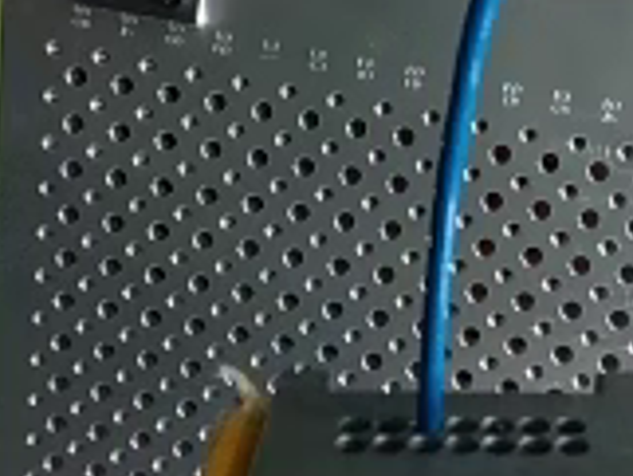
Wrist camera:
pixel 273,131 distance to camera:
49 cm
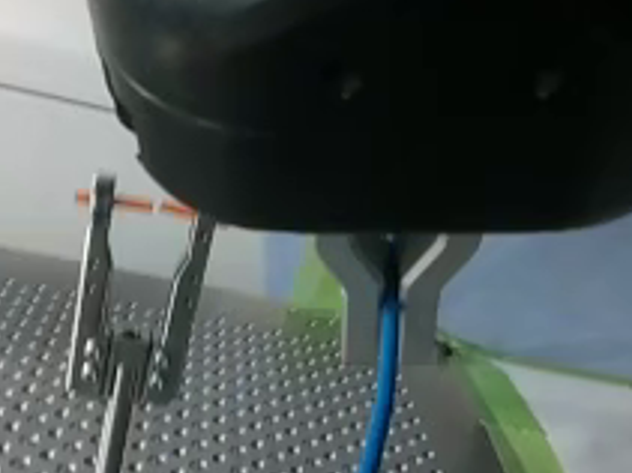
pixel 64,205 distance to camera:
109 cm
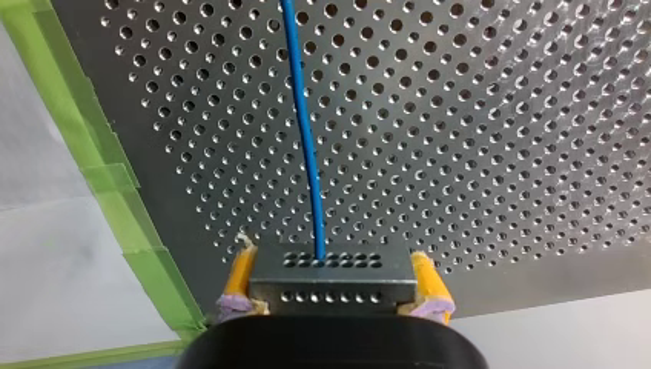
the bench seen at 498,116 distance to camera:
35 cm
